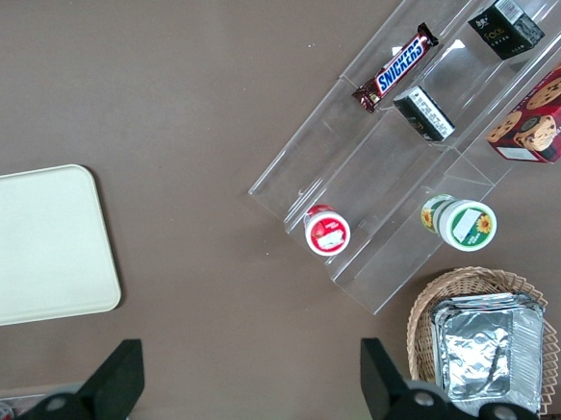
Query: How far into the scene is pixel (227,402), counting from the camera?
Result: 27 in
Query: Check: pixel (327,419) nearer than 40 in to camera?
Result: yes
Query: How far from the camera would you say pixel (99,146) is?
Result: 24 in
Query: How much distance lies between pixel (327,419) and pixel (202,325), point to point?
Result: 11 in
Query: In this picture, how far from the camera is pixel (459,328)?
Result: 23 in
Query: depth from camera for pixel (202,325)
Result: 26 in
